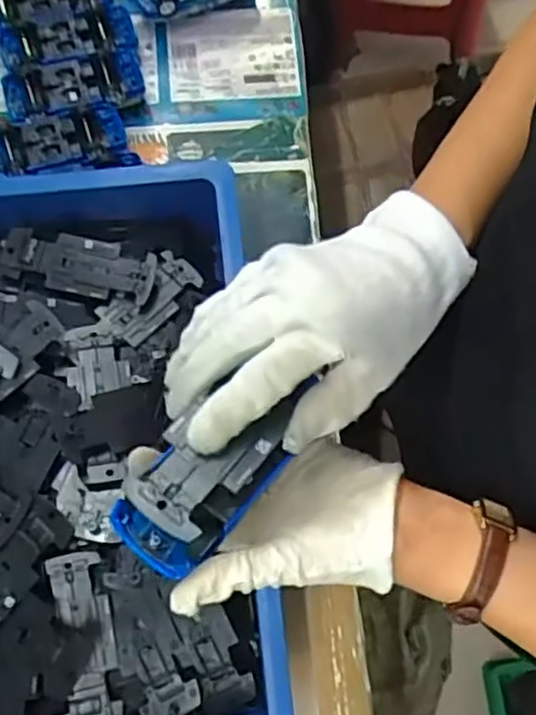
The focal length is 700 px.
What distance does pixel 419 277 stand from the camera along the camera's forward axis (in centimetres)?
34.3

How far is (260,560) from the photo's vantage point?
1.077 ft

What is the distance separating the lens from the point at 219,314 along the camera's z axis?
0.354 metres

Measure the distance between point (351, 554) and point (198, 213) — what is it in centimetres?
36.9

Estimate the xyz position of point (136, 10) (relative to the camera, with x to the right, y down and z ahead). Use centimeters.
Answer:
(-13.7, -36.2, 73.7)

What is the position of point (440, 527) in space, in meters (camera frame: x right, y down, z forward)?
(0.089, 0.088, 0.355)

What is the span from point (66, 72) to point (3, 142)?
0.304 feet

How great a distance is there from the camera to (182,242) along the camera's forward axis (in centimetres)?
62.5

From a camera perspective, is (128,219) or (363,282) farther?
(128,219)

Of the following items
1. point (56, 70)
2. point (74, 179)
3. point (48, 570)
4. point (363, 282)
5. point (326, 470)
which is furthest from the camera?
point (56, 70)

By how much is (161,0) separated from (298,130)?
0.193 meters

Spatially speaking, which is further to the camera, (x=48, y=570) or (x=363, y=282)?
(x=48, y=570)

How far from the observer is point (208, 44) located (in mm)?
737

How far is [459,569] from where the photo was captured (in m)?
0.353

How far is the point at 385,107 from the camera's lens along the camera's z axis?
122.5 centimetres

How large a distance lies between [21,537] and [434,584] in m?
0.297

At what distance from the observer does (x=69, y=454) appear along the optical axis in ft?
1.687

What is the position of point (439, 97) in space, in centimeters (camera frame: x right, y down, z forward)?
(27.0, -40.9, 109.2)

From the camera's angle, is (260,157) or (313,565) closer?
(313,565)

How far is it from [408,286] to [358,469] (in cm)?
10.1

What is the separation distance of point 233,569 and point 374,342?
0.409 ft

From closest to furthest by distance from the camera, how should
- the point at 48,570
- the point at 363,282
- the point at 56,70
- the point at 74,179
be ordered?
the point at 363,282 < the point at 48,570 < the point at 74,179 < the point at 56,70

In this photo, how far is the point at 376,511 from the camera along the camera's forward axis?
1.123 feet
